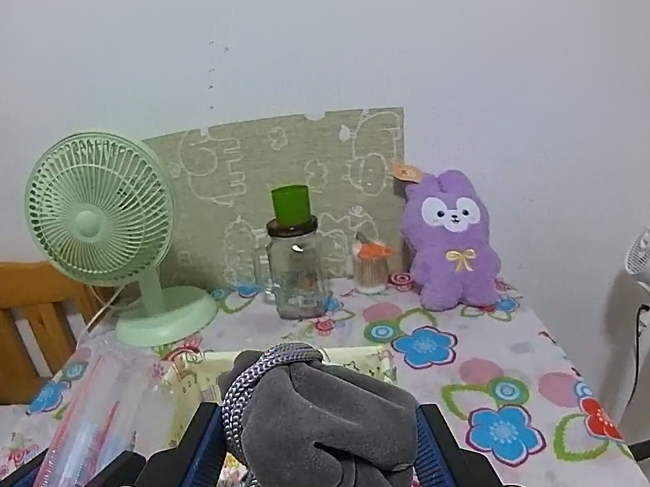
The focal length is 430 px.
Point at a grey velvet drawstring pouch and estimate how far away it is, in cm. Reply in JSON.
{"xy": [327, 435], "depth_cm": 9.5}
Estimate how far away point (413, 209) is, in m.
0.627
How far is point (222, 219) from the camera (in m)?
0.709
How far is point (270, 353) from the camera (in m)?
0.121
